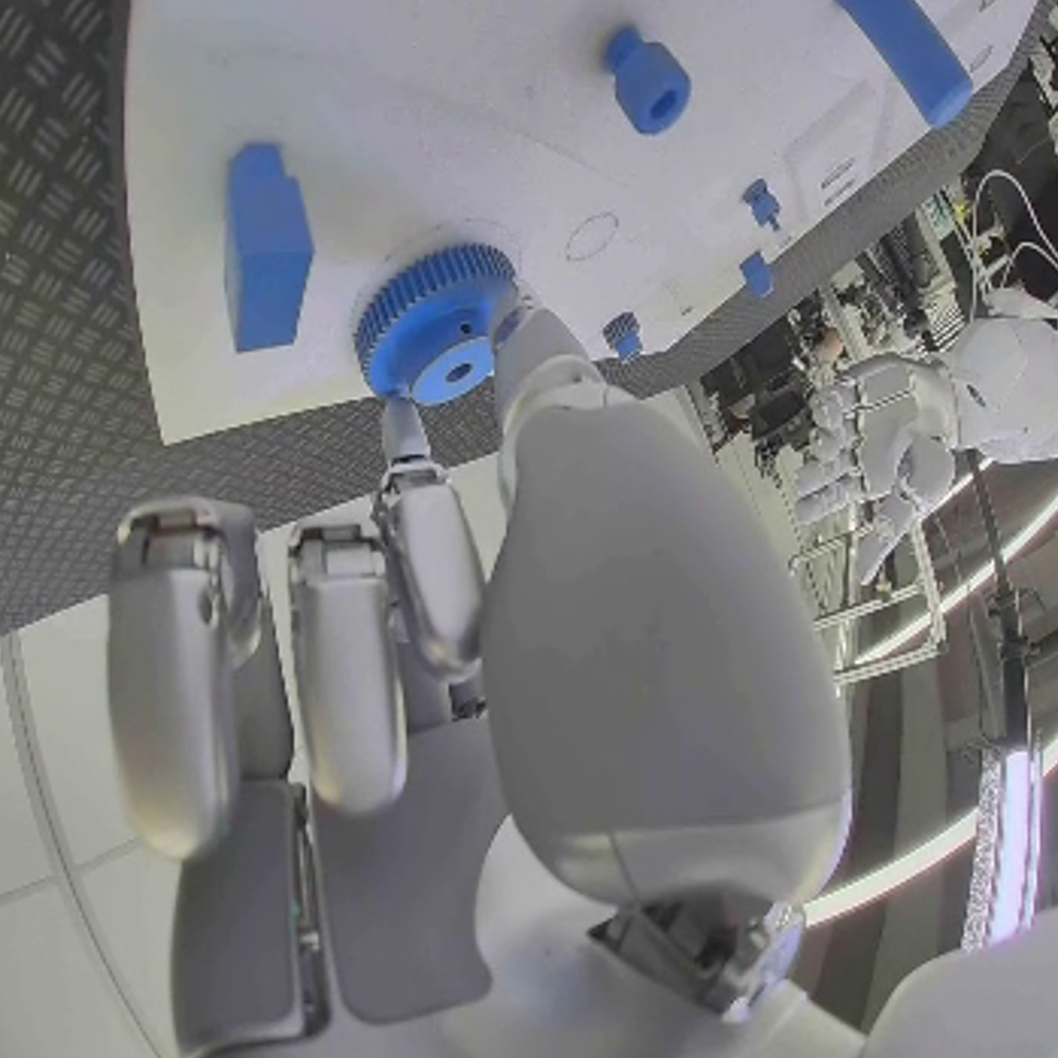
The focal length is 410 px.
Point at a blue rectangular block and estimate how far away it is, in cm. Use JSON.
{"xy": [268, 231], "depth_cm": 5.3}
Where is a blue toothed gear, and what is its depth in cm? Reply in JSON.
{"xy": [428, 319], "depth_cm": 12.0}
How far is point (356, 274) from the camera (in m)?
0.101
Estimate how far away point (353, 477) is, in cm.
24.0
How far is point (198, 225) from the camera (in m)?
0.062
